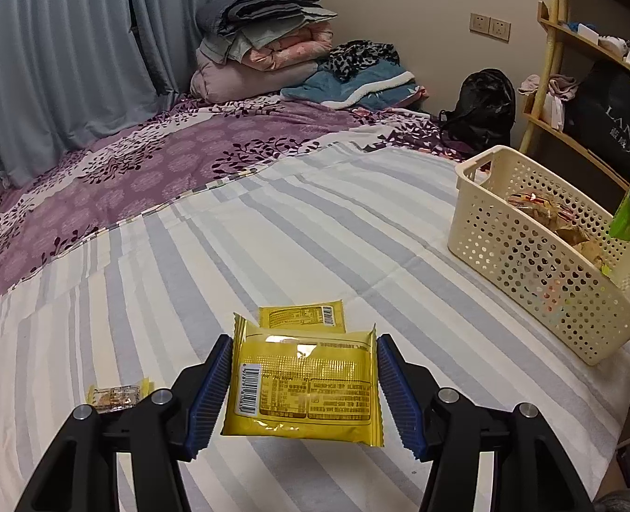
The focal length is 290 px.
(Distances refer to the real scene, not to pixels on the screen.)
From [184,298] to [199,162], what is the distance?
549 millimetres

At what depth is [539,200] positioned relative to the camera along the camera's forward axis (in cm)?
21.2

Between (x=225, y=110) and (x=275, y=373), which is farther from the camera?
(x=225, y=110)

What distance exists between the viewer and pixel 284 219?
1.296 ft

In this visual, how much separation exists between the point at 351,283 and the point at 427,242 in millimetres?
121

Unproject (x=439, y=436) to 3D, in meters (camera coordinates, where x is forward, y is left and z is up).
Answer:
(0.060, -0.034, -0.047)

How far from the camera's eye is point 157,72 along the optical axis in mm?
985

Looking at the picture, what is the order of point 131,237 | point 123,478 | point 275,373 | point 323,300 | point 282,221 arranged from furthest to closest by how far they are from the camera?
point 131,237 → point 282,221 → point 323,300 → point 123,478 → point 275,373

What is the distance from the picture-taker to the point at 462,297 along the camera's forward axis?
27.8 centimetres

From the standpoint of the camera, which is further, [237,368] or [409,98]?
[409,98]

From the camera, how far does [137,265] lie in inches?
13.46

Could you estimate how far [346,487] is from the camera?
0.155 m

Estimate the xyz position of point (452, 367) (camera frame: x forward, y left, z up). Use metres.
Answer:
(0.221, -0.124, -0.098)

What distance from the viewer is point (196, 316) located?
272mm

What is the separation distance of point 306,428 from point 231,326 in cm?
18.4

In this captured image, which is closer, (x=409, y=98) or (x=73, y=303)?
(x=73, y=303)

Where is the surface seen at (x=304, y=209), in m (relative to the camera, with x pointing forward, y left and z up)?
(0.409, 0.015, 0.067)

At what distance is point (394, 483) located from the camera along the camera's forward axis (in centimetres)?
15.4

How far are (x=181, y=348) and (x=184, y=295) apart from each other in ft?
0.228

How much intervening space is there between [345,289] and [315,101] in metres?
1.026

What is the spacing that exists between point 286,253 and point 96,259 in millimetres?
390

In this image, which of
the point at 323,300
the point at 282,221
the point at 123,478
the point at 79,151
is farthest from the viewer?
the point at 79,151

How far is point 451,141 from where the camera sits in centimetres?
85.0
